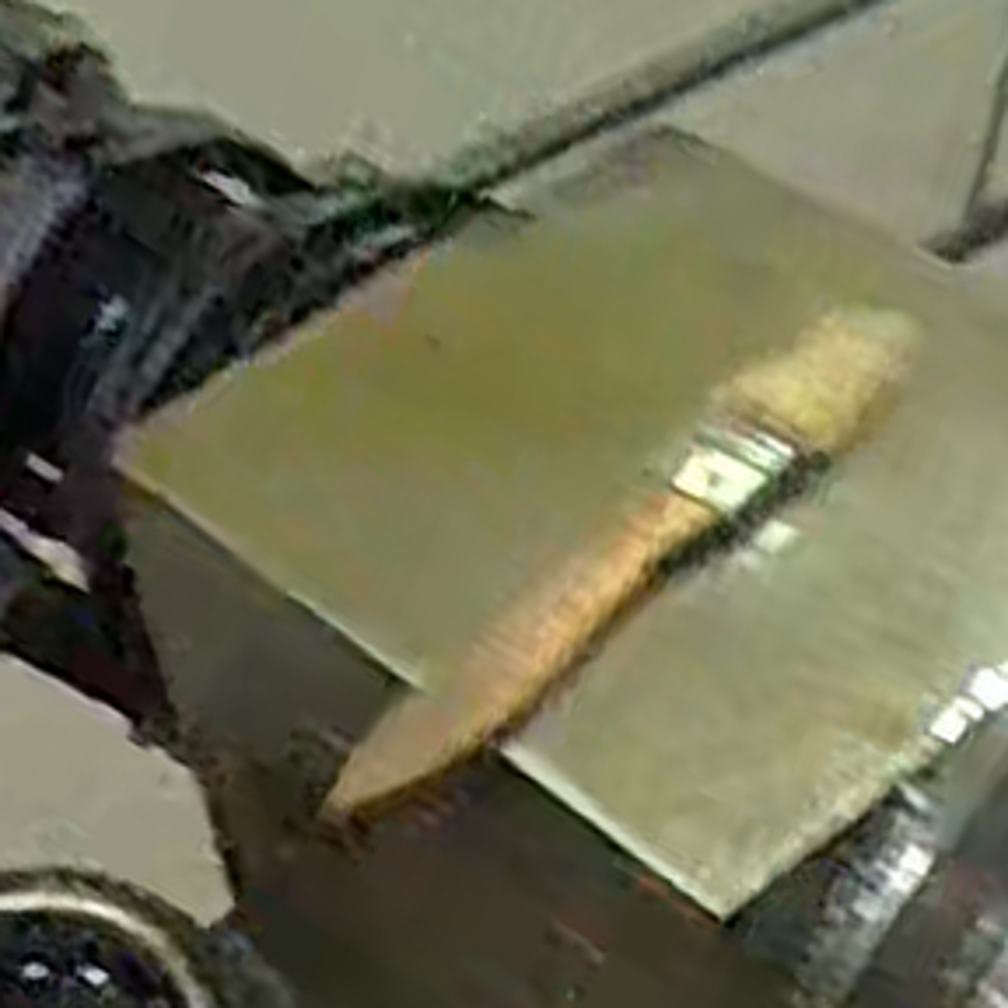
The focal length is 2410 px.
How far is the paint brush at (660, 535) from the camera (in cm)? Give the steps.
Edges: (342, 823), (902, 312)
Real size across the view ≈ 13.4 cm
Size in the image = √((902 − 342)² + (823 − 312)²) = 758 px
Depth = focal length × real size / size in the image = 2410 × 13.4 / 758 = 42.6 cm
